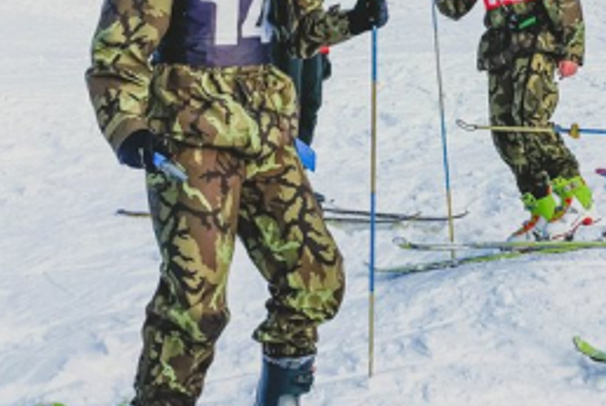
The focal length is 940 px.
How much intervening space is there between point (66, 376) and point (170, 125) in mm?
2167

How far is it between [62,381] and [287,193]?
204 centimetres

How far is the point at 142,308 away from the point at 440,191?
3.28 meters

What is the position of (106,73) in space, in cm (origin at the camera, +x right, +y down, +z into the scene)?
(-62, -42, 316)

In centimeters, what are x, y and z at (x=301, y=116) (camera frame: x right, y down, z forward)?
(0, -72, 782)

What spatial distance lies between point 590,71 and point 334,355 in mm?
11173

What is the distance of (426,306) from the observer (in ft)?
17.5

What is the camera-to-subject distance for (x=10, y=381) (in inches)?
199

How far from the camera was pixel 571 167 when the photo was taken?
20.9 ft

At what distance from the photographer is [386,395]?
421 centimetres

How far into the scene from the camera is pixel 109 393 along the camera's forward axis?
472 centimetres

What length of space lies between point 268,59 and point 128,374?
2151mm

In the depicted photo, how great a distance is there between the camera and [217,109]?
324cm

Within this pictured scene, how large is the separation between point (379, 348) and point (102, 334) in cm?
168

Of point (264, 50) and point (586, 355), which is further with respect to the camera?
point (586, 355)

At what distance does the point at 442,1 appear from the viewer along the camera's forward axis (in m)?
6.50

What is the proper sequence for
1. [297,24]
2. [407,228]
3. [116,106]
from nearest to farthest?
[116,106], [297,24], [407,228]

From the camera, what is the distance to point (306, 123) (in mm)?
7874

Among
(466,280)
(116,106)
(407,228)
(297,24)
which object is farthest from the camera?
(407,228)

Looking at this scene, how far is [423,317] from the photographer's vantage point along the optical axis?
16.9 ft

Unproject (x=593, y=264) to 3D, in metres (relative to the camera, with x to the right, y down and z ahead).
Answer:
(1.78, 0.38, 5.63)

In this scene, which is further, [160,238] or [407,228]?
[407,228]

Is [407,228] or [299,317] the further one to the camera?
[407,228]
